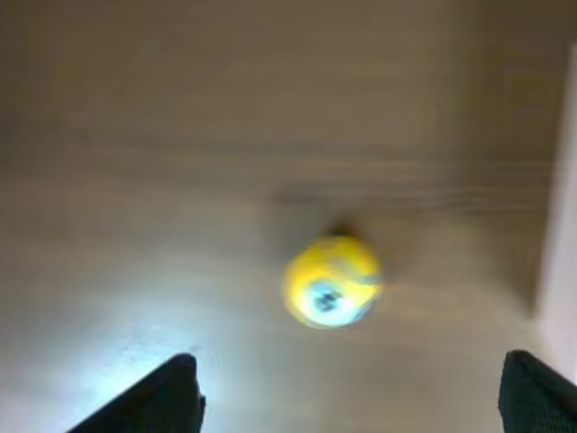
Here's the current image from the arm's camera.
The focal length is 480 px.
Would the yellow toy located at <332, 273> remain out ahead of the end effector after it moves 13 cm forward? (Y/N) Y
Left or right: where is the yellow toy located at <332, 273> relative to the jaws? Left.
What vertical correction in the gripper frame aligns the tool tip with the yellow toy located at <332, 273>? Down 9.0 cm.
